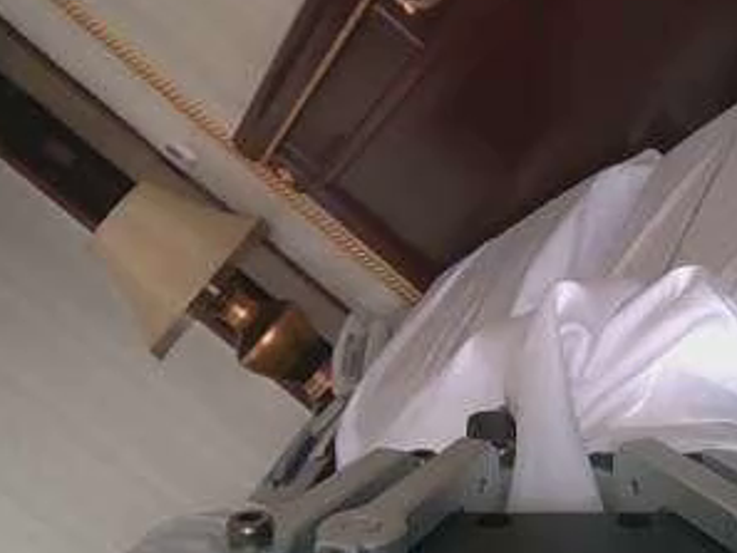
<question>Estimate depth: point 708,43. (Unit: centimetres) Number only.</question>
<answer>113.5</answer>
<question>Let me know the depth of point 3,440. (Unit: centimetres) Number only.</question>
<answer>356.3</answer>
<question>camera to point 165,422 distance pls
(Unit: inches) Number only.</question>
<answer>146.7</answer>
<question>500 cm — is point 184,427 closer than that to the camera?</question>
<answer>Yes.</answer>
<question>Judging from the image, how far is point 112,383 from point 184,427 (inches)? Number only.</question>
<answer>12.0</answer>
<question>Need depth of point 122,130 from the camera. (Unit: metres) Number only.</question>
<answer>2.717</answer>
